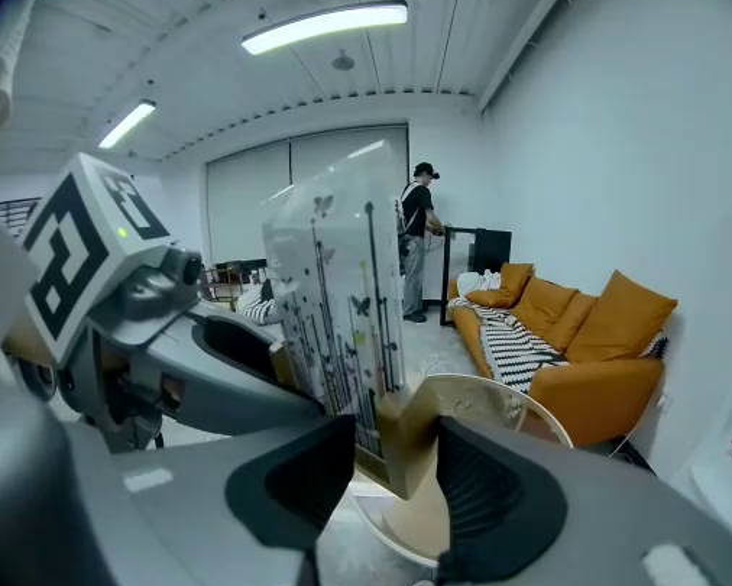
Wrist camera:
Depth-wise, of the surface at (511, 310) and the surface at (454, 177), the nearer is the surface at (511, 310).
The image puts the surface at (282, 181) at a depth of 292 centimetres.
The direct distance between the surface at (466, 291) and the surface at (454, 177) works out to 149 centimetres.
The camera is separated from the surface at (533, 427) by 48 centimetres.
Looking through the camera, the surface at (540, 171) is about 122 centimetres away.
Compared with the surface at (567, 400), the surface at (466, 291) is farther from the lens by 132 centimetres.
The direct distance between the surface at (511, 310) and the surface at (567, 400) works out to 101 centimetres.
